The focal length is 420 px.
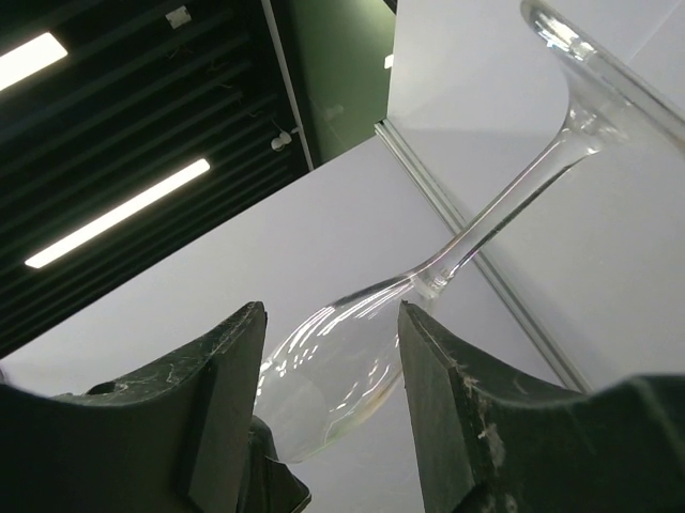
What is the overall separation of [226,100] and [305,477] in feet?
6.53

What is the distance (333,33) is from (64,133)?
1340 mm

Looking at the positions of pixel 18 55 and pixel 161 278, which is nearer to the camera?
pixel 161 278

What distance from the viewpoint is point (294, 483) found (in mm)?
239

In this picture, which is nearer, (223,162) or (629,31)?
(629,31)

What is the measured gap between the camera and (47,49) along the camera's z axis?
1664 millimetres

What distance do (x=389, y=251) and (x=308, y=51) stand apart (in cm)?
175.2

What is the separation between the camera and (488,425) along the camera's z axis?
0.06 m

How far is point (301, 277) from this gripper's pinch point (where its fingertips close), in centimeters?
74.8

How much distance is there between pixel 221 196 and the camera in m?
2.89

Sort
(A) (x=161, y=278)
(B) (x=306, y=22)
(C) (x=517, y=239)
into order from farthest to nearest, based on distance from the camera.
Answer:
(B) (x=306, y=22)
(A) (x=161, y=278)
(C) (x=517, y=239)

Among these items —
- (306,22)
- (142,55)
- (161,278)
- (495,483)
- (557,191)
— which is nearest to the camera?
(495,483)

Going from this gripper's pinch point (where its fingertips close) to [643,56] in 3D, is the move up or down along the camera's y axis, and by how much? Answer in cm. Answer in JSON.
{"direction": "up", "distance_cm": 19.1}

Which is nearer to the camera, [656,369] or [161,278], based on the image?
[656,369]

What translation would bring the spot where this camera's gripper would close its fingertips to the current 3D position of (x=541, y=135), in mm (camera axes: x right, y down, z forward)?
(258, -176, 373)

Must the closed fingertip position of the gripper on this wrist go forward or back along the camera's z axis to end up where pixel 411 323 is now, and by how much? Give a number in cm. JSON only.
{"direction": "back", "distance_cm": 2.7}

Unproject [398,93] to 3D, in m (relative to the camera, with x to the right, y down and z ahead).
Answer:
(0.124, -0.336, 0.838)

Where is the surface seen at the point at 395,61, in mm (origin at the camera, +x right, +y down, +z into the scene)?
(109, -371, 776)

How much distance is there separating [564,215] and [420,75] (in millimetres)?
344

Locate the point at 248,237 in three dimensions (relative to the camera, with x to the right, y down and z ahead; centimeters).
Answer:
(-19.4, -5.2, 93.0)

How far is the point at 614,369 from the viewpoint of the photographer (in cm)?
65.3

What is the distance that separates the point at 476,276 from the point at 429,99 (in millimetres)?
362

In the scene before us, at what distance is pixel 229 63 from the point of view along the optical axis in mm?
2142

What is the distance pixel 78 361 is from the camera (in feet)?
2.93

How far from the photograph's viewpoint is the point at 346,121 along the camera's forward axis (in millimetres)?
2321

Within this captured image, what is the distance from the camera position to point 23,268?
98.16 inches
